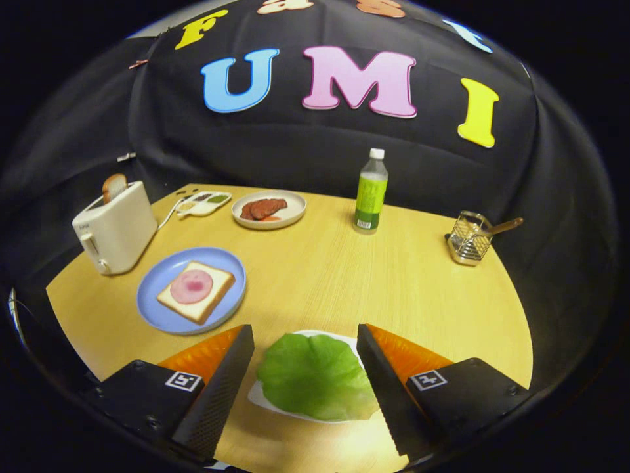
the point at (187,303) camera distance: 10 inches.
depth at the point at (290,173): 29 inches.
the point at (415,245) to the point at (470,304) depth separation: 6 inches.
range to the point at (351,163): 26 inches.
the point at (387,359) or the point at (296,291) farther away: The point at (296,291).
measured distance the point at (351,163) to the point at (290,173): 9 inches.
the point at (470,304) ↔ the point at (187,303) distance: 19 inches.
